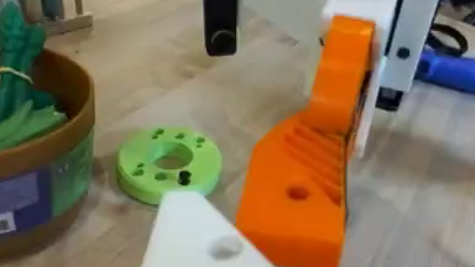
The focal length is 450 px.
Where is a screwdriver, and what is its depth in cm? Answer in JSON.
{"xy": [453, 71], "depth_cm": 61.4}
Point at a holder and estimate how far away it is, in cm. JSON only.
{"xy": [198, 260], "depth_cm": 10.9}
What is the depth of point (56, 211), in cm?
30.3
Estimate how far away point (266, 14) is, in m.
0.337
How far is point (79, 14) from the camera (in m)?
0.581
